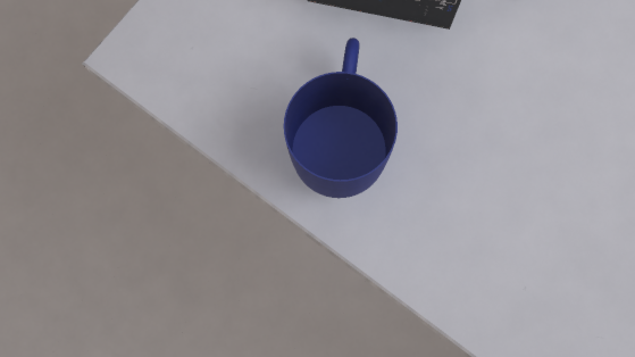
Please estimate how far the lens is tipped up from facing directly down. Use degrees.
12 deg
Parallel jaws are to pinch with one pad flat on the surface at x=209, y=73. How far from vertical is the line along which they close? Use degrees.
0 deg
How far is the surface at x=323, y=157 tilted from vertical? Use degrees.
90 deg
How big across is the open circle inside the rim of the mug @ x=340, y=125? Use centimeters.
7.6 cm
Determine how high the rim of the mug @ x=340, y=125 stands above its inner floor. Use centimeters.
7.0 cm
